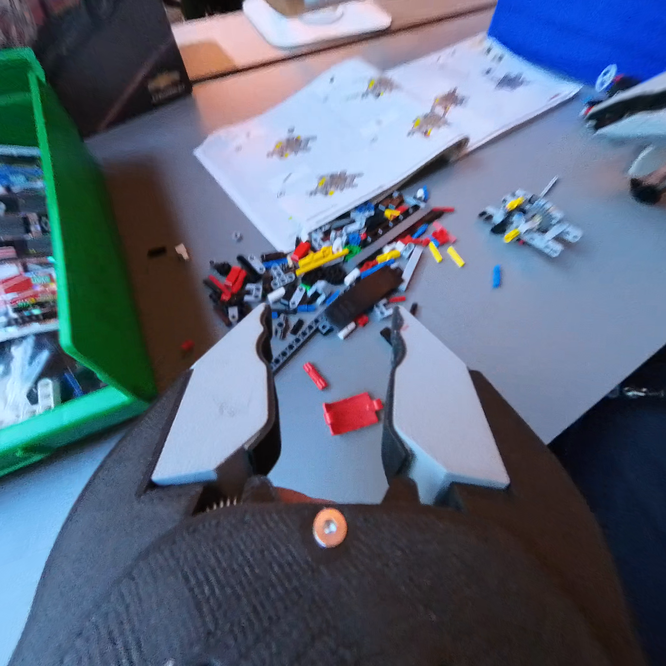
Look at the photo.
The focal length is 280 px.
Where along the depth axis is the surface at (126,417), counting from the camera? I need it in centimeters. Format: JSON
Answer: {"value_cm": 18.4}
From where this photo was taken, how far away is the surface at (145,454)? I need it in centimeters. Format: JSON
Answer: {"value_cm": 6.6}
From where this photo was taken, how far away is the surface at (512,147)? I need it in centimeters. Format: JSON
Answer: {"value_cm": 36.2}
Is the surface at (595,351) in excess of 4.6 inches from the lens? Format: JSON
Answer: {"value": true}
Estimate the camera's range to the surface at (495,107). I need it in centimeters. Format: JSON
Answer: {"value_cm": 38.9}
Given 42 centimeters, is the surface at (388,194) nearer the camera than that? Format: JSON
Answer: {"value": true}
